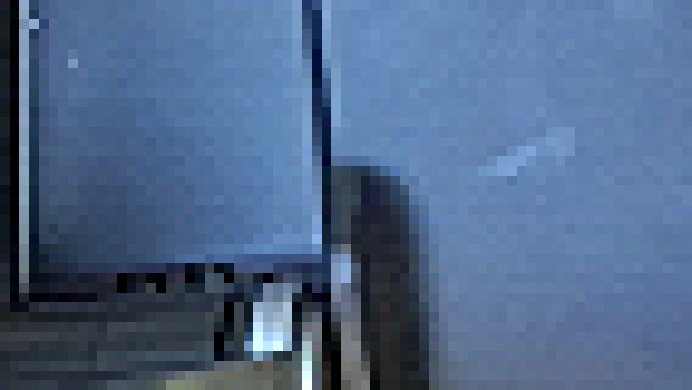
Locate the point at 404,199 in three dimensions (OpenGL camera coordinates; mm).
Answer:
(26, -3, -426)

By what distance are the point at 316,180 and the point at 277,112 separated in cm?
4.3

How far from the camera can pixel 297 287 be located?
15.68 inches

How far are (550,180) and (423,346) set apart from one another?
0.093 m

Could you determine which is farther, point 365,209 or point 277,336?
point 365,209

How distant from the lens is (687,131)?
417mm

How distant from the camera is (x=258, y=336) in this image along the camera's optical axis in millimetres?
374

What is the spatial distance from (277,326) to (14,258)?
8.22 inches

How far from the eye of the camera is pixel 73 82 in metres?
0.504

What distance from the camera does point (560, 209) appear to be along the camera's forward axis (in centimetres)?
42.0

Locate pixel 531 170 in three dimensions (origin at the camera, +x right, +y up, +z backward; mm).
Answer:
(80, 10, -423)

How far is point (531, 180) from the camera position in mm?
423

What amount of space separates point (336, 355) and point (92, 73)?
0.228 metres

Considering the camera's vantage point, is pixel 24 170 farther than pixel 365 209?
Yes

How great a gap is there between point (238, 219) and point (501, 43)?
0.522ft

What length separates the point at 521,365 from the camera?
0.412 metres

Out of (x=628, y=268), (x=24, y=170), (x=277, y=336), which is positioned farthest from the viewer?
(x=24, y=170)

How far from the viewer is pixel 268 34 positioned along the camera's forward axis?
480mm

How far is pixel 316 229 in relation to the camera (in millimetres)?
467

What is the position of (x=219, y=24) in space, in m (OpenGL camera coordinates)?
(-0.070, 0.094, -0.487)

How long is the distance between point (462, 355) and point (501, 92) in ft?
0.398

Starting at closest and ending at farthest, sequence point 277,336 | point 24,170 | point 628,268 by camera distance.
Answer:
point 277,336 < point 628,268 < point 24,170

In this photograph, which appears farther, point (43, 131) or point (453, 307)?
point (43, 131)
